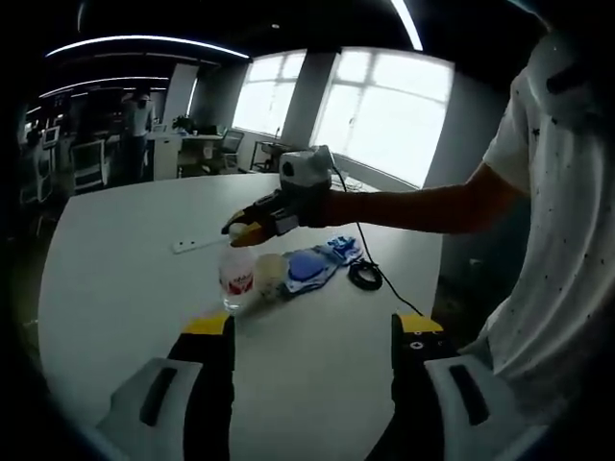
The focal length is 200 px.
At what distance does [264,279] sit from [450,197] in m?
0.352

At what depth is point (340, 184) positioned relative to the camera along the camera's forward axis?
164.0 centimetres

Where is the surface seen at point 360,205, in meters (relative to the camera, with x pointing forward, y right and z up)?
(0.340, 0.081, 0.039)

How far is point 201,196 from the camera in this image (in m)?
0.747

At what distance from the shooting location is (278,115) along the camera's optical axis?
10.634 ft

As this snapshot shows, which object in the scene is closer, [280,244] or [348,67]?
[280,244]

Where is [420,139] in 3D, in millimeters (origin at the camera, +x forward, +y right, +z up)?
(2023, 1286, 1059)

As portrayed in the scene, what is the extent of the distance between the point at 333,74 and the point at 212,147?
2319 mm

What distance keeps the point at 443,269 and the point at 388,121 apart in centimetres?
196.6

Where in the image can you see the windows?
(384, 115)

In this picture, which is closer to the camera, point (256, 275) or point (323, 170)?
point (323, 170)

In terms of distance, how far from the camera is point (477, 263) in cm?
158.1

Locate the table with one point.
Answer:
(125, 259)

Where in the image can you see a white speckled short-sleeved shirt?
(557, 221)

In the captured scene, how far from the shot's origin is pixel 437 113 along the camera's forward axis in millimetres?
1783

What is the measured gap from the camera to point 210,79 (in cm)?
427.2

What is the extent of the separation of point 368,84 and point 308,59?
1267 millimetres

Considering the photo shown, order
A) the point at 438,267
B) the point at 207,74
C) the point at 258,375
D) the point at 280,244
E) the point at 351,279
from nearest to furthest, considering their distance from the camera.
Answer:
the point at 258,375 → the point at 351,279 → the point at 280,244 → the point at 438,267 → the point at 207,74

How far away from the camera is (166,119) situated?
3.846 metres

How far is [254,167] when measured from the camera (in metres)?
3.256
